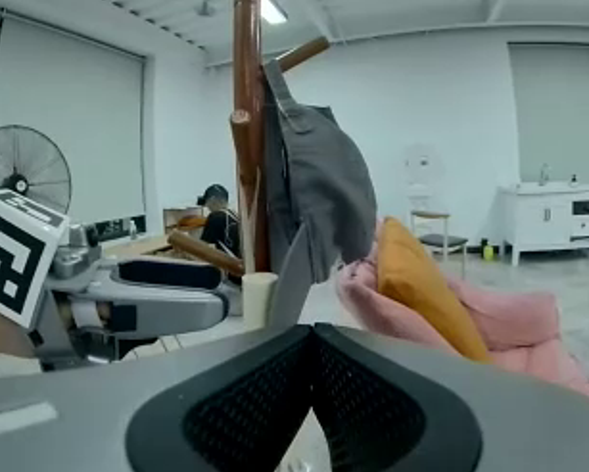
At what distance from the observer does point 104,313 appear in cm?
18.2

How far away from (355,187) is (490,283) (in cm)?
262.5

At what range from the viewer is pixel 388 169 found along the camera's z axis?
10.449ft

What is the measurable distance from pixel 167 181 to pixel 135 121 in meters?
0.835

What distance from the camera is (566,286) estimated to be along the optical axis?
1.891 meters

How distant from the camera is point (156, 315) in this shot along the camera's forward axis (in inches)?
7.55

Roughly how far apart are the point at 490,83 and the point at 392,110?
119.9cm

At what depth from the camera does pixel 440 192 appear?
9.871 feet

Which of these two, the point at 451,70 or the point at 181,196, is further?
the point at 181,196

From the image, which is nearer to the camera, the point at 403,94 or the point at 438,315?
the point at 438,315

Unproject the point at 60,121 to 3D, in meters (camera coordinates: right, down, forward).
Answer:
(-2.343, -1.022, 2.304)

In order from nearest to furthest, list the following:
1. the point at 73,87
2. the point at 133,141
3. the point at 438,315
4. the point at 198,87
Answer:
1. the point at 438,315
2. the point at 73,87
3. the point at 133,141
4. the point at 198,87

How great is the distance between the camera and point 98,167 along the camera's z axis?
2.799m

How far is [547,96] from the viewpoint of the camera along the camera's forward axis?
2.353 metres

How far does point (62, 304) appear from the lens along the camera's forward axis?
0.174 metres

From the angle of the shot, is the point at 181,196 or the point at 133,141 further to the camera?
the point at 181,196

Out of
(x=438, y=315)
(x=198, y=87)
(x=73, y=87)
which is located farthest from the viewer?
(x=198, y=87)

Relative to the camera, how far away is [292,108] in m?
0.273

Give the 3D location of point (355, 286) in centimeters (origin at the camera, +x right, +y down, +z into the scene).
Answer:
(9.2, 7.9, 43.7)

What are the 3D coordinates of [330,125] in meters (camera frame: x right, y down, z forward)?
(0.037, -0.113, 0.279)

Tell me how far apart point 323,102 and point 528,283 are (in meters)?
2.976

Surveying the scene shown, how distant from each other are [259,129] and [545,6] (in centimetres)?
407.7

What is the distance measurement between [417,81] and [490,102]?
88.3cm
